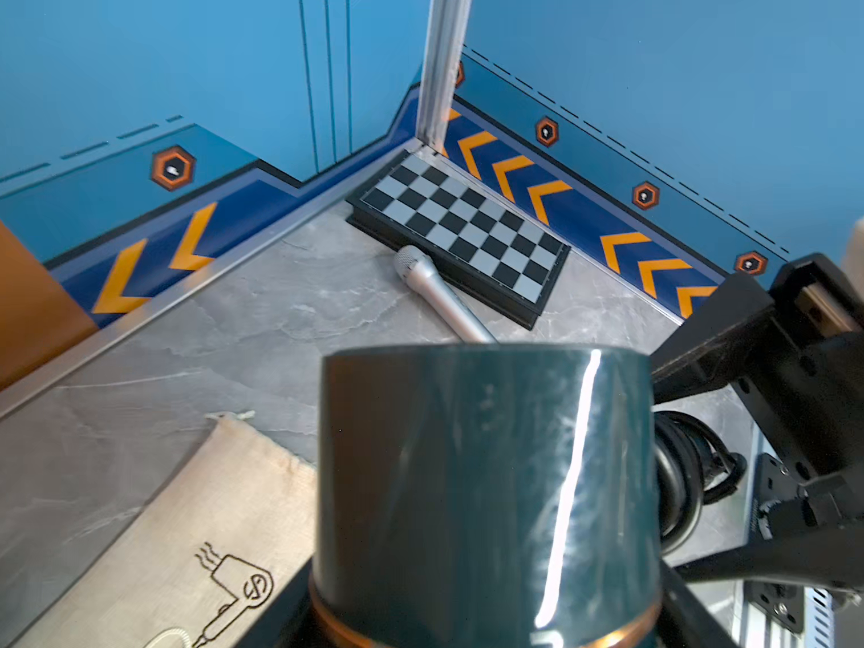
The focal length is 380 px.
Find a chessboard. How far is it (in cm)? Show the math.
Pixel: (417, 205)
Opposite edges: (370, 178), (553, 287)
Apparent size = √((553 − 370)² + (287 − 178)²) = 213 px
Physical size ≈ 31.2 cm
Distance from the camera = focal length × physical size / apparent size = 380 × 31.2 / 213 = 55.7 cm
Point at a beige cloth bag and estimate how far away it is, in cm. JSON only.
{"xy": [200, 564], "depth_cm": 32.7}
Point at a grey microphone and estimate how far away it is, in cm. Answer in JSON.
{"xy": [417, 269], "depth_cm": 50.6}
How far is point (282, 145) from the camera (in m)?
0.501
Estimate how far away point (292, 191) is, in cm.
56.0
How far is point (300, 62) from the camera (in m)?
0.458
